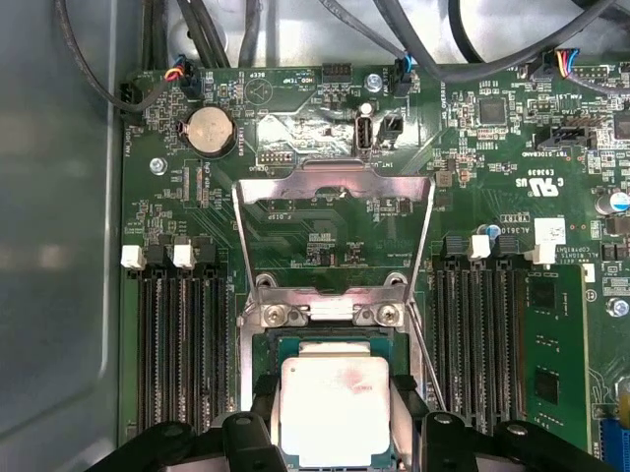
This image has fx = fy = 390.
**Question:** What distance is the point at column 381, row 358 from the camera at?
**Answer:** 15 cm

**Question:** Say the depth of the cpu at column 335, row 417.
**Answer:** 15 cm

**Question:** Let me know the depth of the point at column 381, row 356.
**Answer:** 16 cm

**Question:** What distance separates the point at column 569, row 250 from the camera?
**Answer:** 16 cm

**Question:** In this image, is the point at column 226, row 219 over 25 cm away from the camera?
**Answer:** No

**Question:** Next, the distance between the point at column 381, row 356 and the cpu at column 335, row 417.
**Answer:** 3 cm

